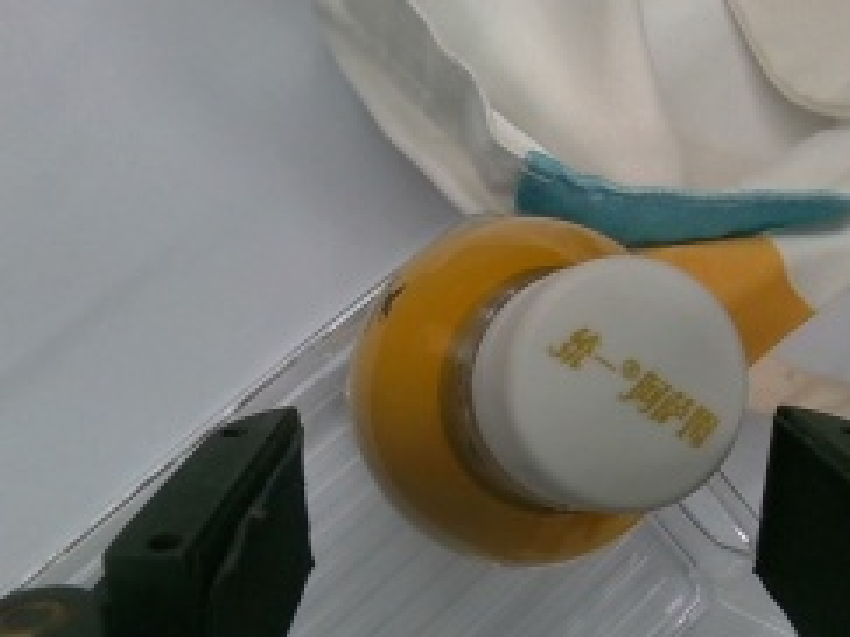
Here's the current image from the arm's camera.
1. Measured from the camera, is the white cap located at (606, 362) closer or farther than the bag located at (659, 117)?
Closer
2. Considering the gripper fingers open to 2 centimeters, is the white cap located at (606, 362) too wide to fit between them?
Yes
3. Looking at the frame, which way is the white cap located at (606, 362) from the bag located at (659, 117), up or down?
Down
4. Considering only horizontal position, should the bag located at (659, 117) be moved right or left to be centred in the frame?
Left
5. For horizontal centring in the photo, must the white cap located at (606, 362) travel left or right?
Left
